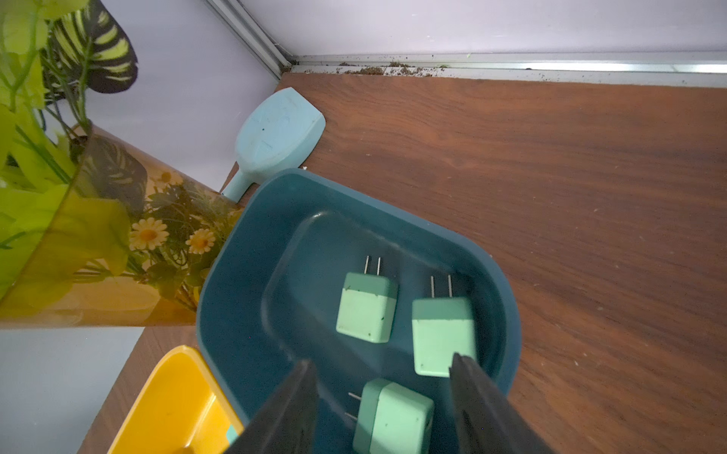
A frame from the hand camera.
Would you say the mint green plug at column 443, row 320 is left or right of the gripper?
right

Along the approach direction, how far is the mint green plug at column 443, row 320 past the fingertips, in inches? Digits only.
2.6

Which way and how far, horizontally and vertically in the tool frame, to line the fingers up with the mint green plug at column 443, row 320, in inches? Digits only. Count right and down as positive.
(1.8, 1.7)

